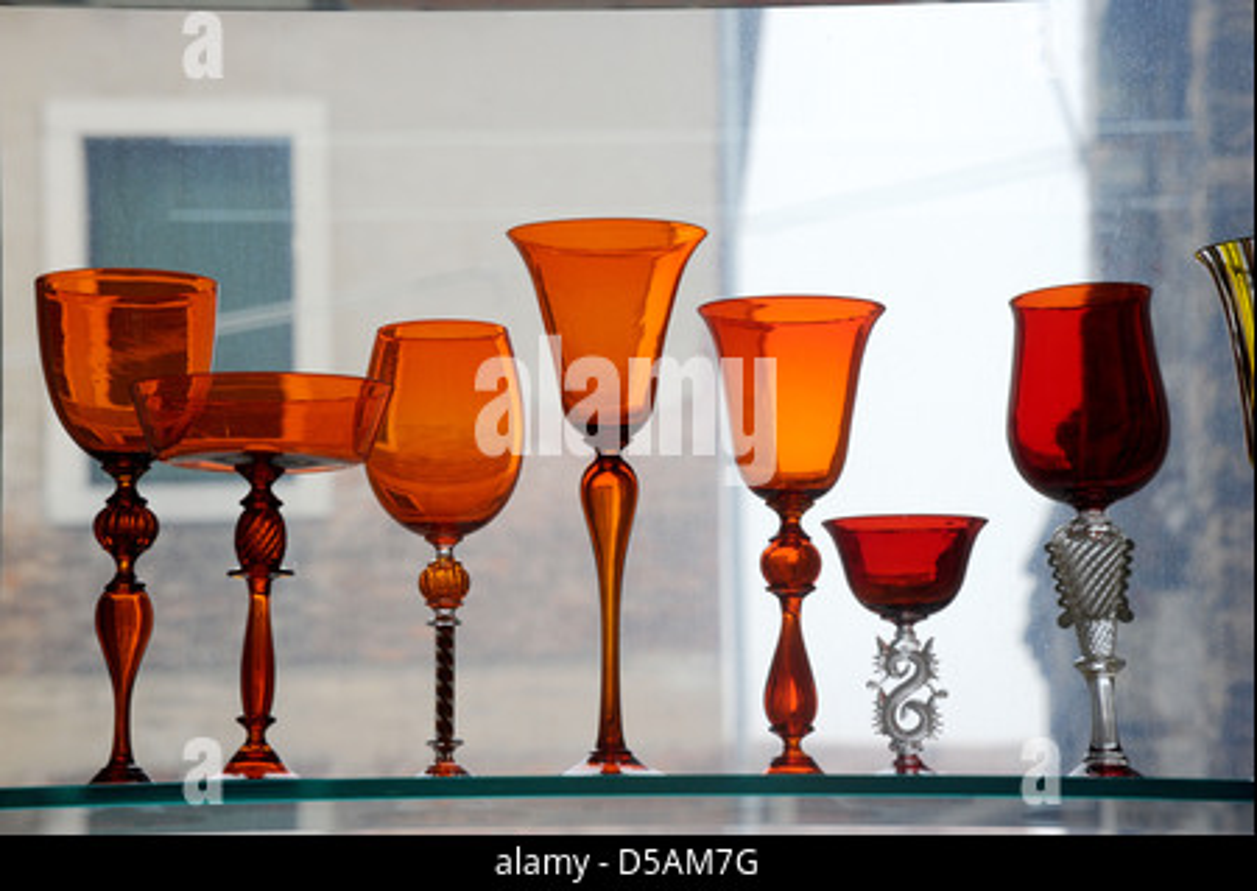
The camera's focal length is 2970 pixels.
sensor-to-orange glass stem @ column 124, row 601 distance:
4.4 feet
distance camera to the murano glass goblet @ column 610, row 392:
4.3 feet
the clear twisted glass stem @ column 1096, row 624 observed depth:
4.3 feet
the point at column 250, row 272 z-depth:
5.3 feet
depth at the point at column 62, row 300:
4.5 feet
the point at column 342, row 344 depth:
5.5 feet
